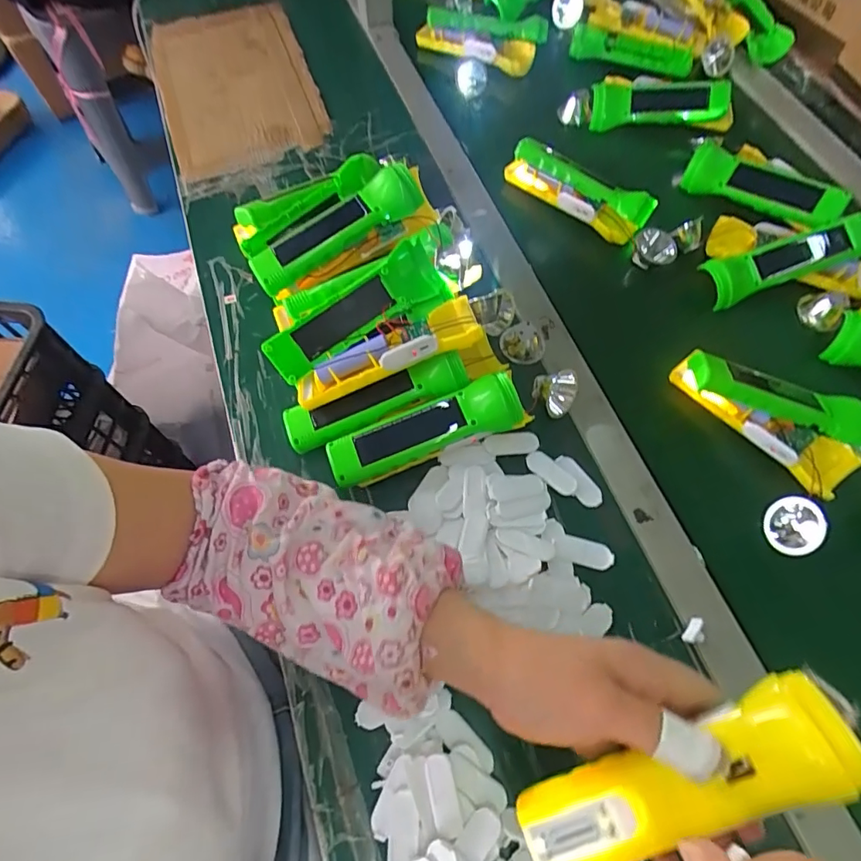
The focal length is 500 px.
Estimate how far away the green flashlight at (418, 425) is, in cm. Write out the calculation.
Endpoints: (329, 467), (518, 396)
Physical size ≈ 16.9 cm
Apparent size = √((518 - 329)² + (467 - 396)²) = 202 px
Distance = focal length · physical size / apparent size = 500 · 16.9 / 202 = 41.8 cm
